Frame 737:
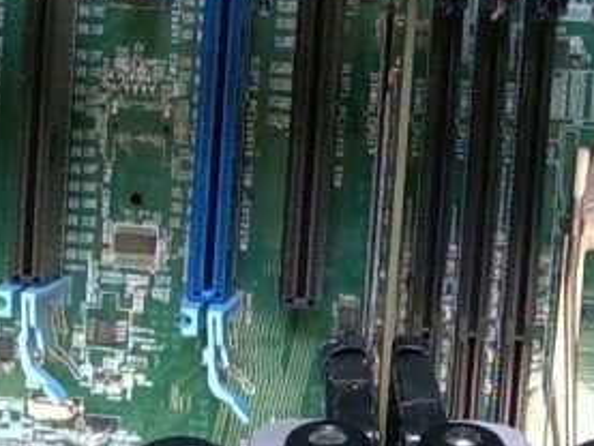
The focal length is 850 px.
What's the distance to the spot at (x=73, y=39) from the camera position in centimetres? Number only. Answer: 19.3
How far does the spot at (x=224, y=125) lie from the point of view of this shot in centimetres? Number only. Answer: 18.7
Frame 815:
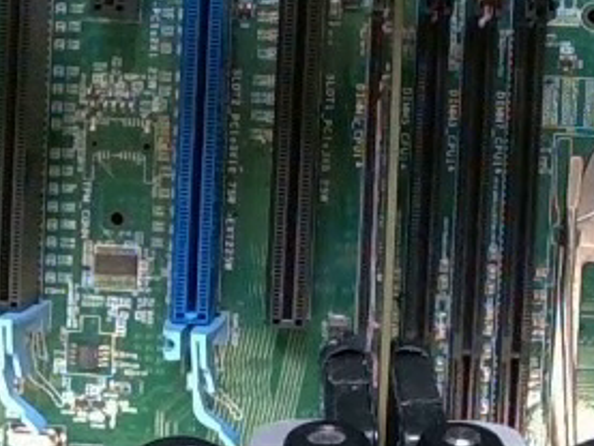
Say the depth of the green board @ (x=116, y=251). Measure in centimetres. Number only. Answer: 19.2
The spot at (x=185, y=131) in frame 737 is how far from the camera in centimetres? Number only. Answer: 19.5
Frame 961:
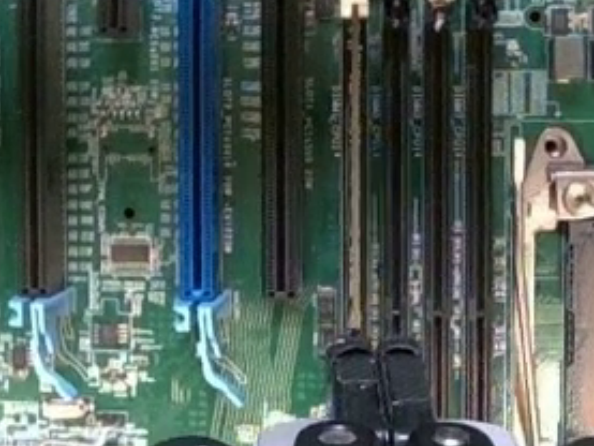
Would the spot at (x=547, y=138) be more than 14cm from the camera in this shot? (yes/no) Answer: Yes.
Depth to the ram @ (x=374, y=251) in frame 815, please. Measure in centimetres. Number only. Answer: 18.7
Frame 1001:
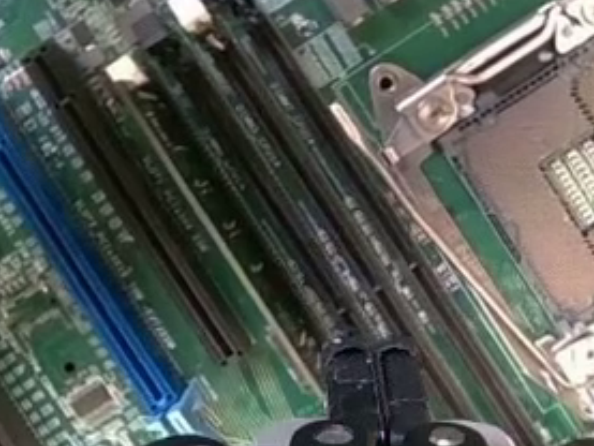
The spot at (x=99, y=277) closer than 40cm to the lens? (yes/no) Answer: Yes.
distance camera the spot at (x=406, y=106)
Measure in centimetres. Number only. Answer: 20.2
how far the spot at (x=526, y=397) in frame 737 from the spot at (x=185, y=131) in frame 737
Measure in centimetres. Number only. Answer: 9.8
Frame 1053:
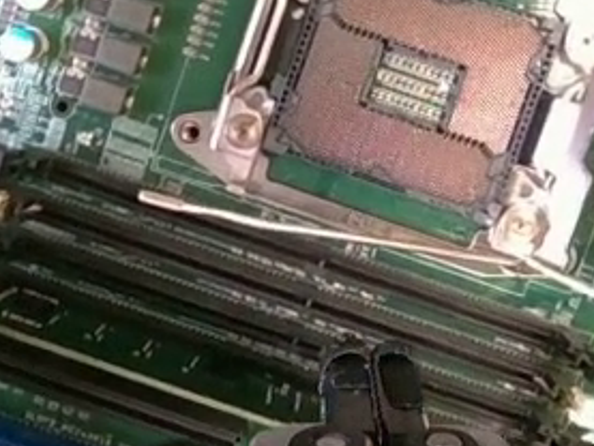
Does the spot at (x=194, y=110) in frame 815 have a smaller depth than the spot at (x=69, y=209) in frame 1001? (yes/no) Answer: Yes.
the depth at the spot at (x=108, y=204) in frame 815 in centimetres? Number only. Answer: 19.1
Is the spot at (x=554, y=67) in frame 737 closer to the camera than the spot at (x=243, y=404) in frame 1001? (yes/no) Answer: Yes.
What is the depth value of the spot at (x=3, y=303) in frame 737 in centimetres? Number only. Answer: 20.4
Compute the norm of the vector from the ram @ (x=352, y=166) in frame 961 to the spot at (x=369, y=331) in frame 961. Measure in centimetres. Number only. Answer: 4.1
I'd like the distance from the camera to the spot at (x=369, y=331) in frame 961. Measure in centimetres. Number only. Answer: 21.5
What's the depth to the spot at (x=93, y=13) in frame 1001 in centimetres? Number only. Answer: 20.9
